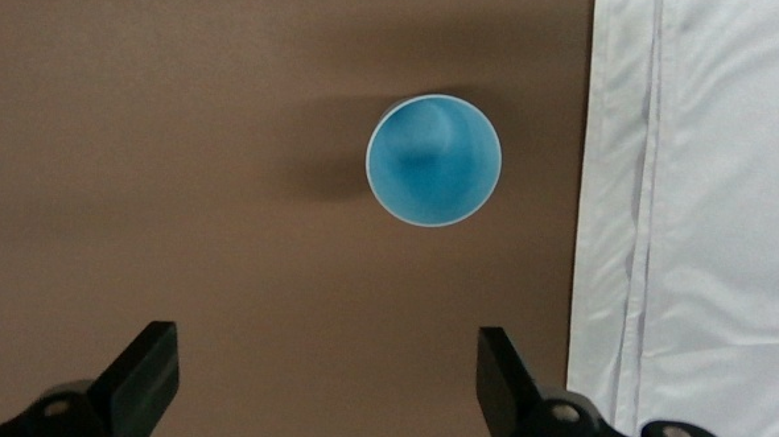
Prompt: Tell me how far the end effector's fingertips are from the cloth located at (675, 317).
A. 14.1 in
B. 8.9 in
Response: A

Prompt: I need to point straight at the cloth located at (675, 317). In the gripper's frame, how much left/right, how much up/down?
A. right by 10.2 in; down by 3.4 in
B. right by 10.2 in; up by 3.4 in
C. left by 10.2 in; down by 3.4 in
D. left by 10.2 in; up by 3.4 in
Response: A

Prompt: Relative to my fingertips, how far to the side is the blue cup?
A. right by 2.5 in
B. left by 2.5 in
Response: A

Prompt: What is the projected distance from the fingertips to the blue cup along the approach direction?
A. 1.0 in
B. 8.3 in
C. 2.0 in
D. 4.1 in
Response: B

